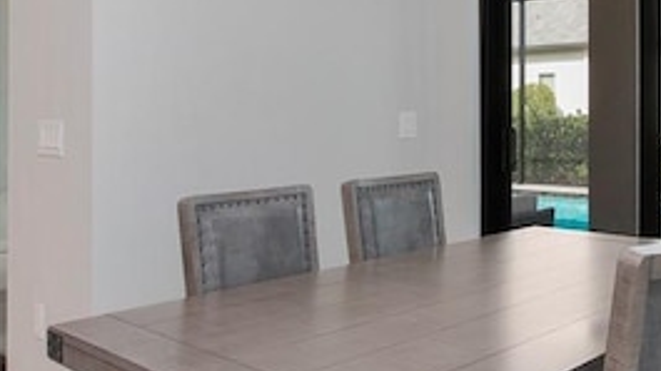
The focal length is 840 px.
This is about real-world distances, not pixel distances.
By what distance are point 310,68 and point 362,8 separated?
42cm

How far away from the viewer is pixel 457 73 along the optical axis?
3.91 m

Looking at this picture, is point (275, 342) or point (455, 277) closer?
point (275, 342)

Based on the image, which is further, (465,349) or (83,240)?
(83,240)

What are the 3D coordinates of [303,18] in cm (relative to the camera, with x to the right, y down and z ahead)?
(-11, -69, 341)

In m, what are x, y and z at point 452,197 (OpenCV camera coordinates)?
(0.59, 0.06, 3.98)

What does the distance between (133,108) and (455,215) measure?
171cm

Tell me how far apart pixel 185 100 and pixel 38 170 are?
1.91ft

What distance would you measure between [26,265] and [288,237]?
4.42ft

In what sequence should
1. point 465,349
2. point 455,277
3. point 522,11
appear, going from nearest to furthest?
point 465,349 < point 455,277 < point 522,11

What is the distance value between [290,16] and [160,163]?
0.83m

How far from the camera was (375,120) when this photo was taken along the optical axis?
3.75 m

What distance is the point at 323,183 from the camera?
356cm

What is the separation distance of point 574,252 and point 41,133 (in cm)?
189

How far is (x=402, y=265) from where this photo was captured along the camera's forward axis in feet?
7.75

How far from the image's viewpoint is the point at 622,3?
12.1ft

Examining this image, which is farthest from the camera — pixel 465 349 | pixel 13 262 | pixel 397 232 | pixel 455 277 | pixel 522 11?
pixel 522 11

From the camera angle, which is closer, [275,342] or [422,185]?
[275,342]

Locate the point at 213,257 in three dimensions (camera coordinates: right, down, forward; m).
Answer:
(-0.29, 0.18, 2.15)

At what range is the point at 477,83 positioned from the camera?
389 centimetres

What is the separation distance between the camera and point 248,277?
2.21 m

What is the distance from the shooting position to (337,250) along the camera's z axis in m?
3.65

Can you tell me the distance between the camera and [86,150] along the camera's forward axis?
2.84m
